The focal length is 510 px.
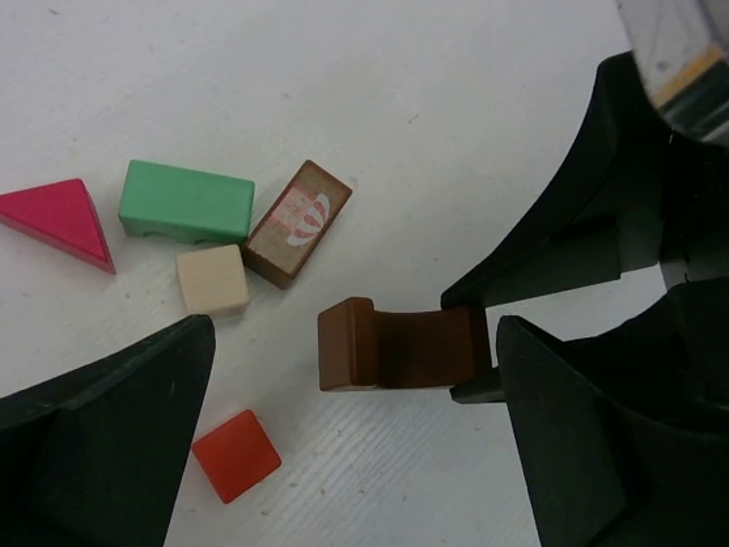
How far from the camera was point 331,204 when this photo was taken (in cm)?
27.4

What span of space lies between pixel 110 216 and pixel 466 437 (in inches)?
9.11

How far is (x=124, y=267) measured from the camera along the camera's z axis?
10.31 inches

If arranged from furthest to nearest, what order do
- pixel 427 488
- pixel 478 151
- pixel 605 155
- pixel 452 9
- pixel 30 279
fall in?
pixel 452 9, pixel 478 151, pixel 427 488, pixel 30 279, pixel 605 155

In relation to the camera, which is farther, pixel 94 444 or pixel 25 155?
pixel 25 155

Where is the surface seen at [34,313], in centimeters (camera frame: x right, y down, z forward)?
(-15.6, 1.9, 24.3)

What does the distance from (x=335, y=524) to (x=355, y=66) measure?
27.8 cm

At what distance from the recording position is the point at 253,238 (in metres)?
0.254

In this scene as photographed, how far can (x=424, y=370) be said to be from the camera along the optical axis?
0.215 metres

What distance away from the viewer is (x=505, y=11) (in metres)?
0.397

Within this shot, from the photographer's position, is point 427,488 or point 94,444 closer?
point 94,444

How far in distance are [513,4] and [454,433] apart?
1.095ft

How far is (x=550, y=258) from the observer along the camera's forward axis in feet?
0.585

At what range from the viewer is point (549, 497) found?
0.344ft

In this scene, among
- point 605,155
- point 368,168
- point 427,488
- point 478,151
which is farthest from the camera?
point 478,151

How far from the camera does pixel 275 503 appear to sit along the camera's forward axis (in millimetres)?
258

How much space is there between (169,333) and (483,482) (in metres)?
0.229

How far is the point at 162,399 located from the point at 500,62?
1.173ft

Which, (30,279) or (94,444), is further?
(30,279)

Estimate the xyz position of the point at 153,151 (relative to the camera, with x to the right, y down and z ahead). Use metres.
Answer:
(-0.116, -0.067, 0.282)

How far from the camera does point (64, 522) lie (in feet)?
0.271

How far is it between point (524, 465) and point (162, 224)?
195 millimetres

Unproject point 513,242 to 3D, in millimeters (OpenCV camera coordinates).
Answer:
(54, -11, 182)
